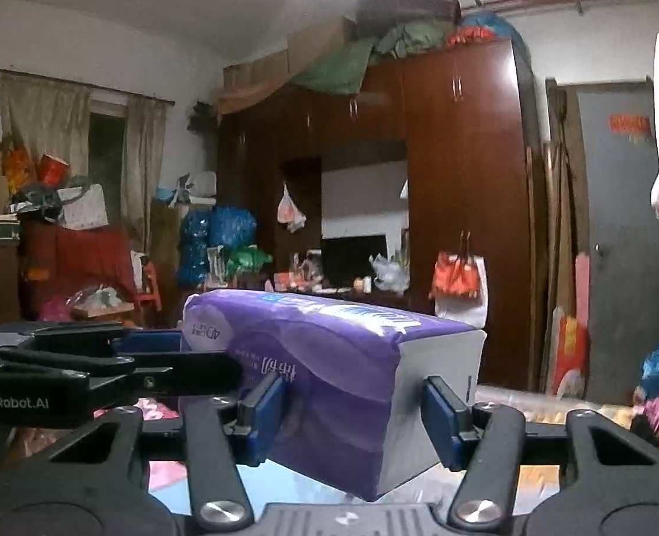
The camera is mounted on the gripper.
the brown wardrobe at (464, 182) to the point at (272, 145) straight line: 1.66 meters
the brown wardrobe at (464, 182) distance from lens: 2.50 meters
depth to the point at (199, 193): 3.82 meters
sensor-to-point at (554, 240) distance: 2.46 meters
